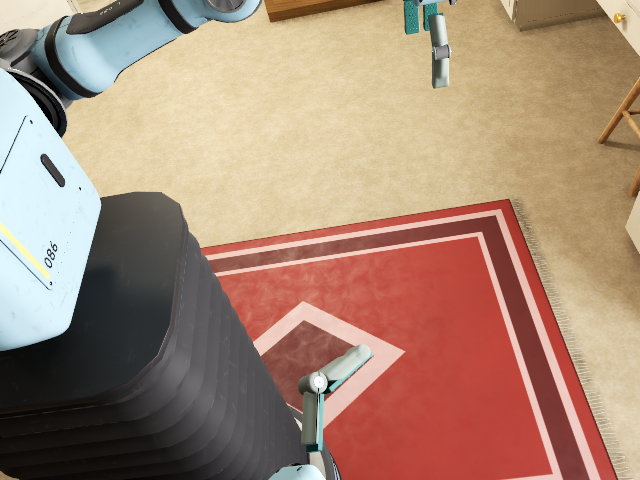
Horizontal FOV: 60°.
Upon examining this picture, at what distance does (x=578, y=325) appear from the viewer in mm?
1814

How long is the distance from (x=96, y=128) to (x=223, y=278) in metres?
1.386

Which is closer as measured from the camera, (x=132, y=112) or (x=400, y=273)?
(x=400, y=273)

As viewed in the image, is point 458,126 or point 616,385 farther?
point 458,126

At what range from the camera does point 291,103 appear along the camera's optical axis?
111.67 inches

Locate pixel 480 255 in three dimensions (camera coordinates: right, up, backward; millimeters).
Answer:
(594, -57, -2045)

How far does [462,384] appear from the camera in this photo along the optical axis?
175.0 cm

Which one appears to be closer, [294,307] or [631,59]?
[294,307]

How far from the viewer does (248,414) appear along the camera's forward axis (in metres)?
0.958

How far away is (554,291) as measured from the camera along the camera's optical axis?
1.906 m

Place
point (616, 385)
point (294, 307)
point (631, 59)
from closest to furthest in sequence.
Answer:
point (616, 385) < point (294, 307) < point (631, 59)

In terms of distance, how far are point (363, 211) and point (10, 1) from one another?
277.2 cm

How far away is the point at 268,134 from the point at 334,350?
1245 millimetres

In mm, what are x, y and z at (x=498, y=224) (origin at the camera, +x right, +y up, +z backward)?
(685, 59, -2120)

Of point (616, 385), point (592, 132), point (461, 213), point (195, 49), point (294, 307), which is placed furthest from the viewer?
point (195, 49)

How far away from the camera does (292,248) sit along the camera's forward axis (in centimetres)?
222.2

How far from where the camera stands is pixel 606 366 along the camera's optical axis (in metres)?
1.714

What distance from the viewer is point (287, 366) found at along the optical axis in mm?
1896

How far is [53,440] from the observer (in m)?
0.713

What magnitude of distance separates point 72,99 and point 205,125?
2194mm

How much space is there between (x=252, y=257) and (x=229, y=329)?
1.331 metres

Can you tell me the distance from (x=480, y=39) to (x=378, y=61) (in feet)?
1.782

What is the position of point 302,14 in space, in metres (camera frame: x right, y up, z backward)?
(-0.106, 1.369, -3.356)
